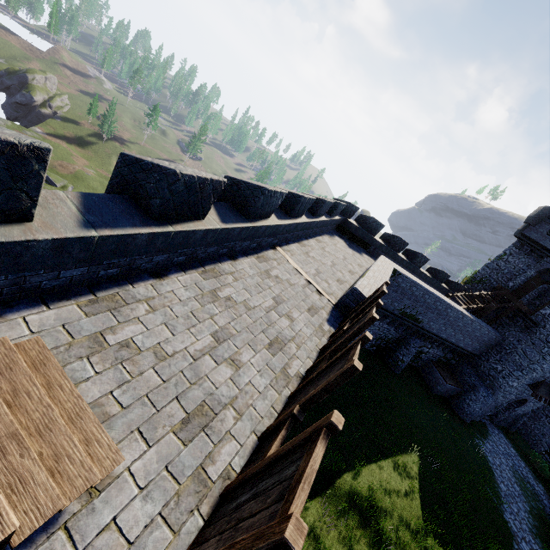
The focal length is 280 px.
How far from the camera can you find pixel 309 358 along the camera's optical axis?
6.43 metres

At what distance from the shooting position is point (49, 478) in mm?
2270

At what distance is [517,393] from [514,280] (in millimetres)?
9818

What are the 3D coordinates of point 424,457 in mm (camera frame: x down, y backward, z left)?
(10791, -16250, -8811)

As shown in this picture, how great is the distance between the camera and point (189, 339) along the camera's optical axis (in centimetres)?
471

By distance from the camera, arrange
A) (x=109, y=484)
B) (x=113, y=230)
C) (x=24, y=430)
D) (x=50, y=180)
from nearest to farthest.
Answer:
(x=24, y=430) → (x=109, y=484) → (x=113, y=230) → (x=50, y=180)

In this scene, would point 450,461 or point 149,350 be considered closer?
point 149,350

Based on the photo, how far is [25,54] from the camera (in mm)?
72812

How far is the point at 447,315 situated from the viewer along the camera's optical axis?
19922 millimetres

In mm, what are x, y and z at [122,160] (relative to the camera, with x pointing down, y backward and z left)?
(-1959, -4695, 2604)

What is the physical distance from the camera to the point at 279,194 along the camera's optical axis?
7684 millimetres

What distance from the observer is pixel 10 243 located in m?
2.89

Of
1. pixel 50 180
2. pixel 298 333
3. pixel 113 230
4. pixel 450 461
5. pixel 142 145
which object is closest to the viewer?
pixel 113 230

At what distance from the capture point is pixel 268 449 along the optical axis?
336 cm

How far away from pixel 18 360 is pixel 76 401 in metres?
0.73

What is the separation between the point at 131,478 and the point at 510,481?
94.9ft

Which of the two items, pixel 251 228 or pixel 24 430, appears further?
pixel 251 228

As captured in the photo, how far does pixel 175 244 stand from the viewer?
17.0 ft

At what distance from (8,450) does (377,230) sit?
65.8ft

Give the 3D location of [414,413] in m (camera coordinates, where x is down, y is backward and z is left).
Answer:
(9.73, -19.28, -9.79)

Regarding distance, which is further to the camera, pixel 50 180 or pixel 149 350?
pixel 50 180

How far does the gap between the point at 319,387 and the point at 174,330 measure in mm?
2534

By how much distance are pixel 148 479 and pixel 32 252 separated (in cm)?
287
